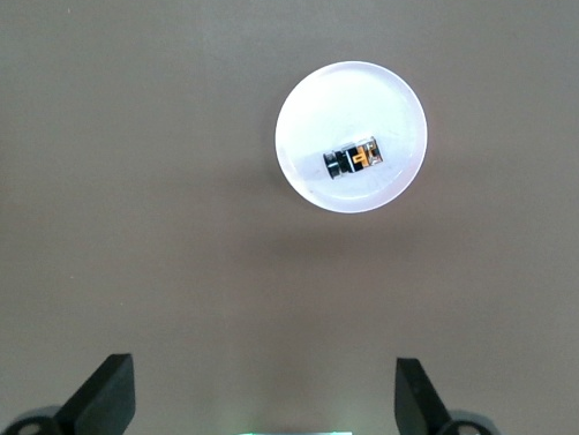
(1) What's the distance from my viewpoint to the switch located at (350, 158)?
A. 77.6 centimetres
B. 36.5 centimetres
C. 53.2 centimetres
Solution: C. 53.2 centimetres
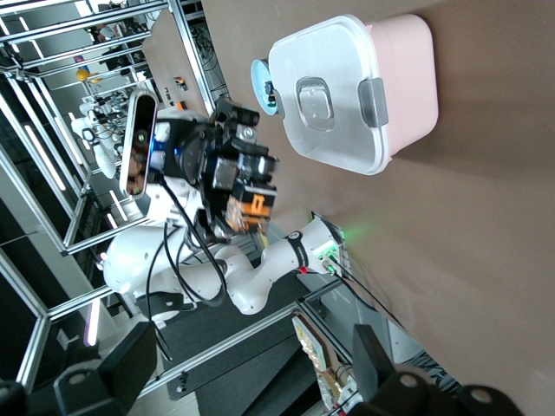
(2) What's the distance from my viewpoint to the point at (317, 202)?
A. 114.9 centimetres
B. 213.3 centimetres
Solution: A. 114.9 centimetres
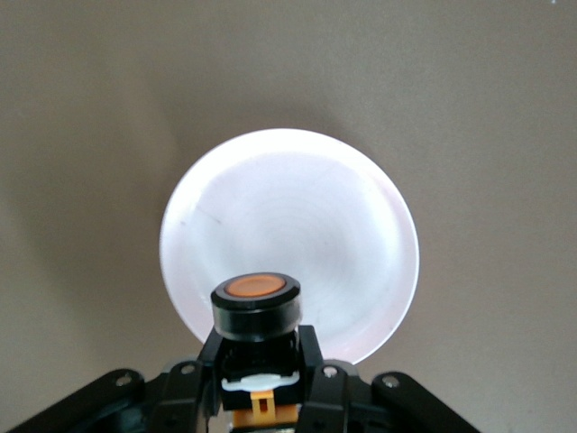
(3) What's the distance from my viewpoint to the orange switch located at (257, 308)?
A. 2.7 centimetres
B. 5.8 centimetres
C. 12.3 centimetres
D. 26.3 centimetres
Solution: C. 12.3 centimetres
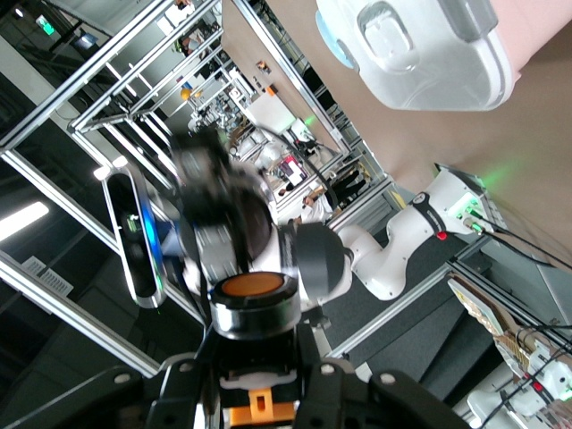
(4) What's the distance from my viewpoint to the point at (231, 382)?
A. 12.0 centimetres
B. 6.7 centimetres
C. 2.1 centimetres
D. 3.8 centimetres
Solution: A. 12.0 centimetres
